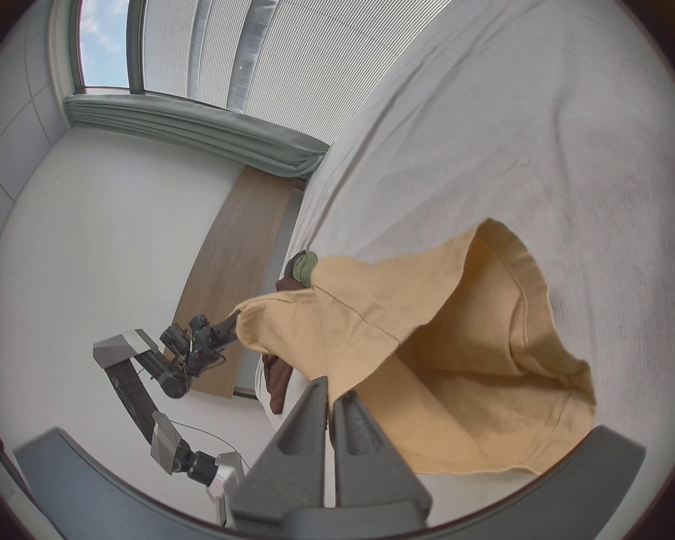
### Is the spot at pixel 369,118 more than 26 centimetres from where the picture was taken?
yep

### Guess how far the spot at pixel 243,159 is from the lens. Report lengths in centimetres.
Around 116.2 centimetres.

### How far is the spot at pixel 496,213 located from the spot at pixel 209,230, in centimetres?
roughly 128.2 centimetres

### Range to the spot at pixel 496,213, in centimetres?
Looks like 15.1 centimetres.

